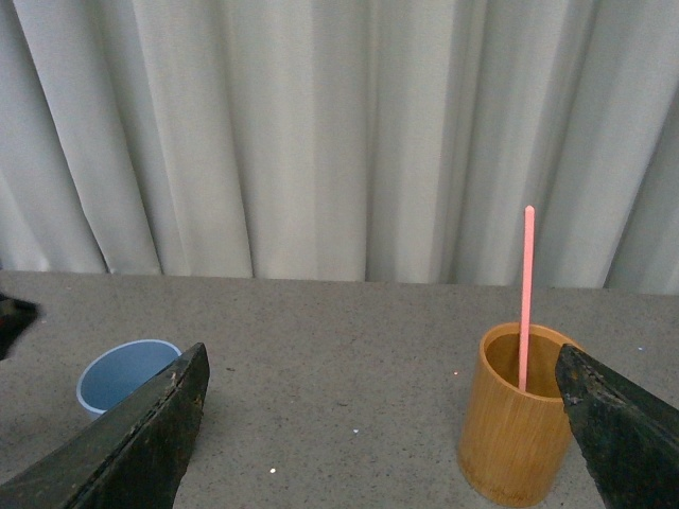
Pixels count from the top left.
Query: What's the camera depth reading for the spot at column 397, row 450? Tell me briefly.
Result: The camera is separated from the spot at column 397, row 450 by 388 millimeters.
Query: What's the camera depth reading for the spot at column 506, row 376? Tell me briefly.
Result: The camera is separated from the spot at column 506, row 376 by 358 millimeters.
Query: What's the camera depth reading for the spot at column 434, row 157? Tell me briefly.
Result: The camera is separated from the spot at column 434, row 157 by 534 millimeters.
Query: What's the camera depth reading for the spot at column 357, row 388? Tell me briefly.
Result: The camera is separated from the spot at column 357, row 388 by 451 millimeters.
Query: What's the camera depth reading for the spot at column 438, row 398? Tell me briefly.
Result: The camera is separated from the spot at column 438, row 398 by 440 millimeters.
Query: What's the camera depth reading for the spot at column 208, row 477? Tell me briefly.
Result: The camera is separated from the spot at column 208, row 477 by 365 millimeters.
